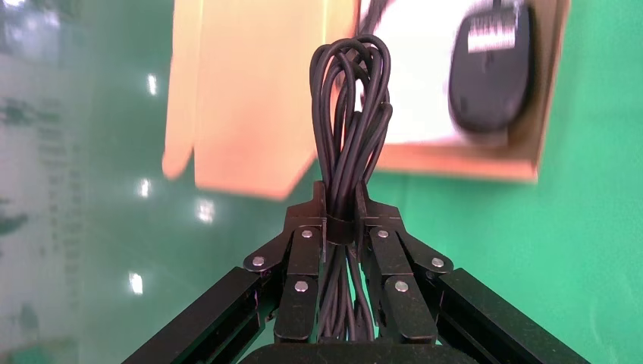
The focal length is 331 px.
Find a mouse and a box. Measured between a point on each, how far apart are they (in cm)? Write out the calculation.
Mouse: pixel (488, 76), depth ~ 24.8 cm
Box: pixel (464, 162), depth ~ 26.7 cm
Gap across the image ~ 6.5 cm
Depth gap = 26.7 - 24.8 = 1.9 cm
Distance = sqrt(gap across the image**2 + depth gap**2) = sqrt(6.5**2 + 1.9**2) = 6.8 cm
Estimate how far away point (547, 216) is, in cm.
24.8
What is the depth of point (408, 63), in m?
0.29
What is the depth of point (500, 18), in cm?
24.2
